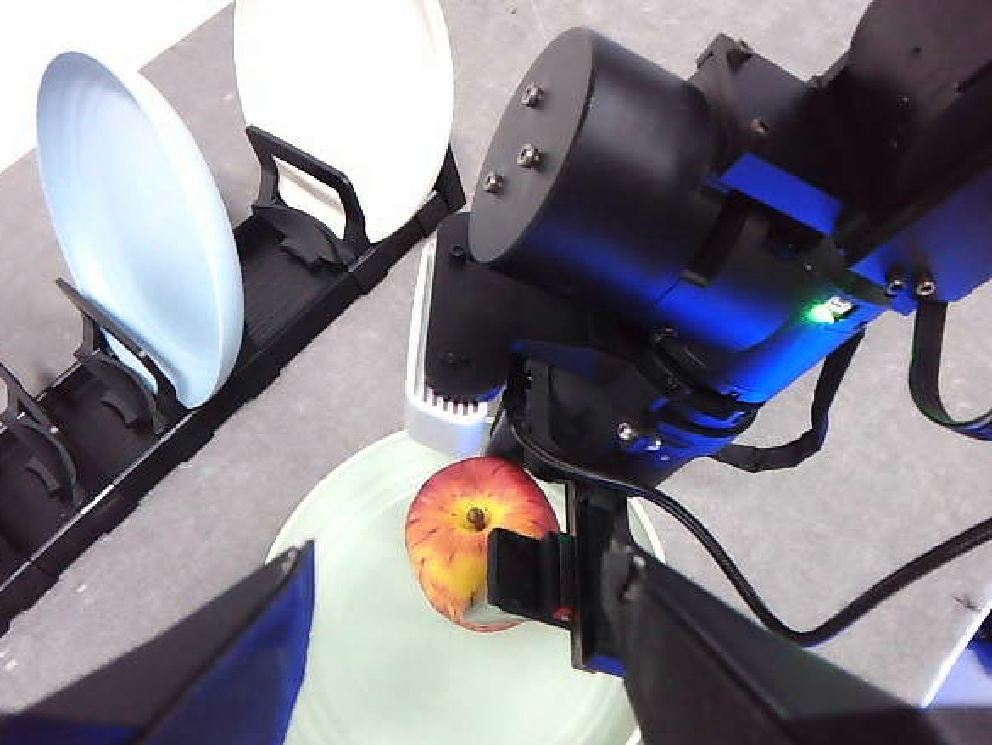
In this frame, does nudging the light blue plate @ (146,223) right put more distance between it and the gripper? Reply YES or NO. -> NO.
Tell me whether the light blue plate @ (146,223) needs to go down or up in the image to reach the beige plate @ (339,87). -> Up.
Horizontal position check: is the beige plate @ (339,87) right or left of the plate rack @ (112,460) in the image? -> Right.
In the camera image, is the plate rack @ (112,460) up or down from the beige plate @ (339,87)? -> Down.
